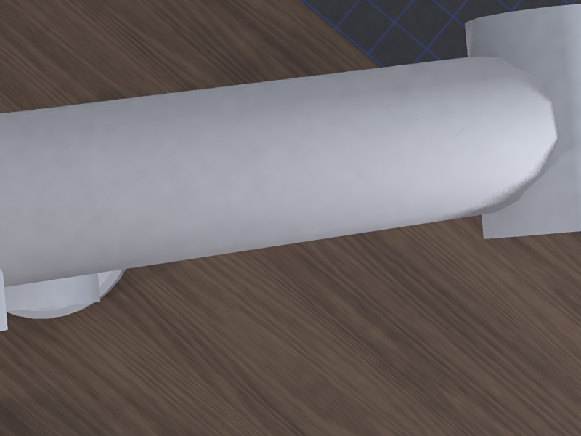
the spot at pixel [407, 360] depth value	4.2 ft
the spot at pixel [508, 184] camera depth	2.7 ft
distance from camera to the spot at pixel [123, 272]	4.1 ft
